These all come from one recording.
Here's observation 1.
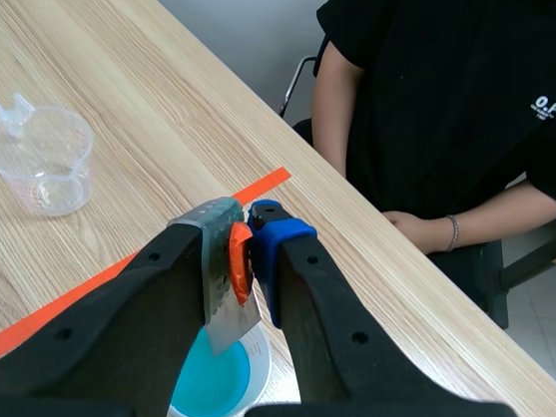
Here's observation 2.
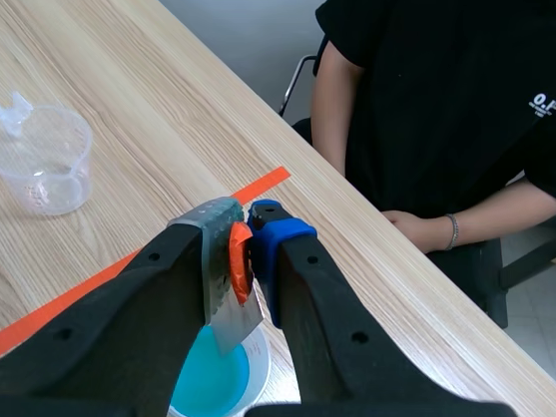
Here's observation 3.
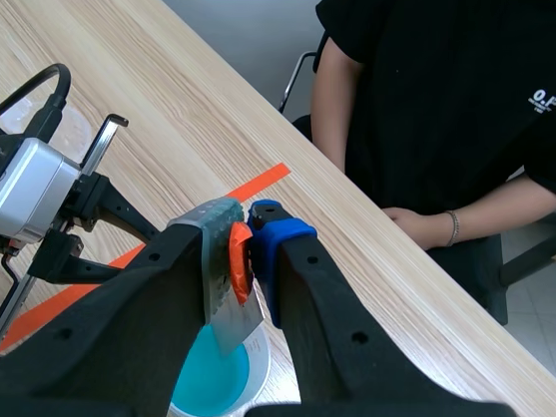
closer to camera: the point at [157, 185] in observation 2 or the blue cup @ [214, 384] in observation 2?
The blue cup @ [214, 384] in observation 2
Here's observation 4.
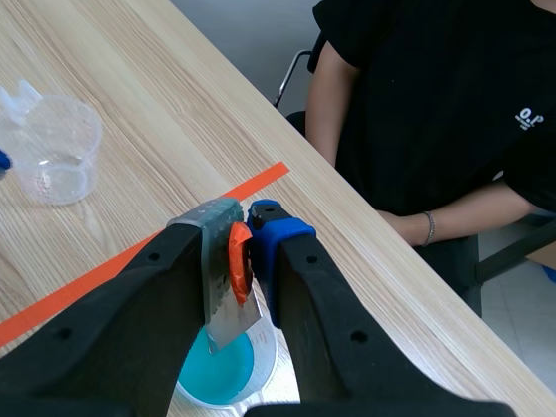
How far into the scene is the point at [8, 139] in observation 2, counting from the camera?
394 mm
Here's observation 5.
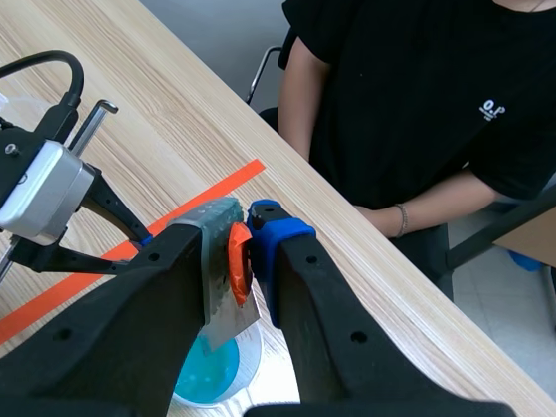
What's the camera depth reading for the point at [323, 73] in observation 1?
726 mm
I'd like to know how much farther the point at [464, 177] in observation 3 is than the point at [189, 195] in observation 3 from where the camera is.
170 mm
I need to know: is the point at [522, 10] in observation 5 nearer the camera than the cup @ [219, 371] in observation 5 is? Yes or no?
No
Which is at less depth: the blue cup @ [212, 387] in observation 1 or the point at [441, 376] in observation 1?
The blue cup @ [212, 387] in observation 1
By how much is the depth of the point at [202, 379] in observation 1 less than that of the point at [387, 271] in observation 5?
172 mm
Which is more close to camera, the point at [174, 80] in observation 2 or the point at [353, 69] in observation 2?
The point at [174, 80] in observation 2
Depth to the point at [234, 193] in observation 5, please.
515 mm
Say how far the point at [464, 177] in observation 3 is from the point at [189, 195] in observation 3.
456 mm
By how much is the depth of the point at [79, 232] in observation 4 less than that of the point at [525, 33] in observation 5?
116 mm
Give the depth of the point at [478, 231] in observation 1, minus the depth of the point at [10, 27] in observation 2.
128 mm
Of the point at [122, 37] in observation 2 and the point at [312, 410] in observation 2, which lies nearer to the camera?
The point at [312, 410] in observation 2
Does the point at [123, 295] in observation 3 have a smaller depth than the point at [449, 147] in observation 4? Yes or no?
Yes
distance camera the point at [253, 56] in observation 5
1003 mm
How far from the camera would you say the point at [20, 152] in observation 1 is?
420 mm
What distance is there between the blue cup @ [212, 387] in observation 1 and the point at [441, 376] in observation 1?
254 mm
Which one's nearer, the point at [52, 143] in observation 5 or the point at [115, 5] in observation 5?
The point at [52, 143] in observation 5
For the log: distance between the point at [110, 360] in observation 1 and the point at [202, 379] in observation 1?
325 mm
